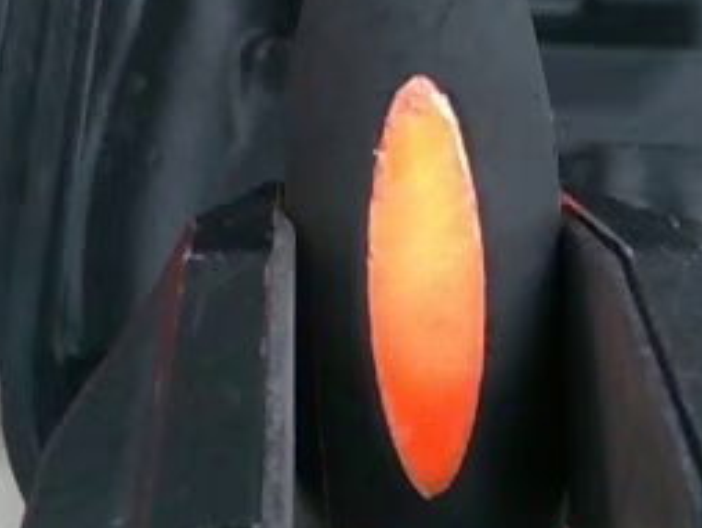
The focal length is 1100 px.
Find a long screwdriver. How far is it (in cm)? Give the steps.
Pixel: (415, 131)
Endpoints: (295, 81), (543, 78)
Apparent size = sqrt((543 - 295)**2 + (81 - 78)**2) = 248 px
Actual size ~ 1.9 cm
Distance from the camera = focal length * actual size / apparent size = 1100 * 1.9 / 248 = 8.4 cm
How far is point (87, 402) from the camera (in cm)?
6.4
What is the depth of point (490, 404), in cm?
7.7
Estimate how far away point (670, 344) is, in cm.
6.5
